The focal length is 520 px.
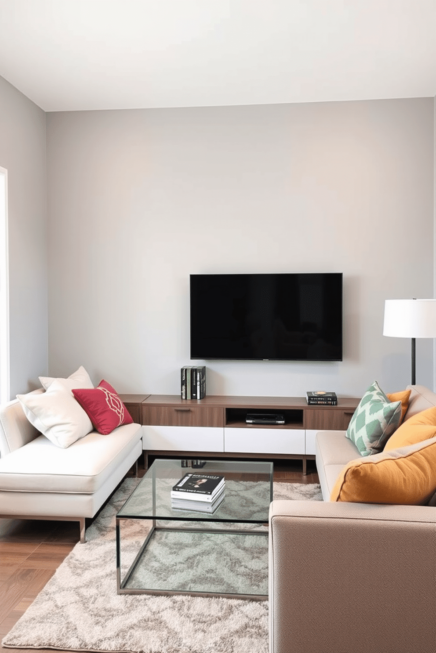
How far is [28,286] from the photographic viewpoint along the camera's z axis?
4.14m

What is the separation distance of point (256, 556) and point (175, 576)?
0.44m

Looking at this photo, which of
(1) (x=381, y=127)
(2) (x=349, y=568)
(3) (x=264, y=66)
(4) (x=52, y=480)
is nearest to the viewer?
(2) (x=349, y=568)

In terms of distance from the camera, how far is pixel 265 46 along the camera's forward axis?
3.24m

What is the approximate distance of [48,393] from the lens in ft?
11.3

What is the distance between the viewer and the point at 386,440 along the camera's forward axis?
2891 mm

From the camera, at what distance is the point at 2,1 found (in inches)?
108

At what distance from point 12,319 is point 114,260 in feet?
3.32

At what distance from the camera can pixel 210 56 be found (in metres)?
3.38

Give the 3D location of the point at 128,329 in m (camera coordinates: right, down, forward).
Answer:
(-0.77, 0.03, 4.48)

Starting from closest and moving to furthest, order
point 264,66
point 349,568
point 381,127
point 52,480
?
point 349,568 → point 52,480 → point 264,66 → point 381,127

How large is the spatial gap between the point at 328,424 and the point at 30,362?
7.82 ft

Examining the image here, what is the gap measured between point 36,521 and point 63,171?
284 cm

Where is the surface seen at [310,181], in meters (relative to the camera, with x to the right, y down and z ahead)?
(0.75, -1.18, 4.27)

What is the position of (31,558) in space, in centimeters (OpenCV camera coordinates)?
(-95, 119, 269)

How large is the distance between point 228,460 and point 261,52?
2.95 meters

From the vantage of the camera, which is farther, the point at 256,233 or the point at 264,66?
the point at 256,233

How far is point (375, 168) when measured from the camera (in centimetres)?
421

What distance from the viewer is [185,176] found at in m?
4.38

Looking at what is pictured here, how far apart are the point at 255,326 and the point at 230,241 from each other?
0.74m

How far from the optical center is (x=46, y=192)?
4.50 metres

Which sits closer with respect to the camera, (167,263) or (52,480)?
(52,480)
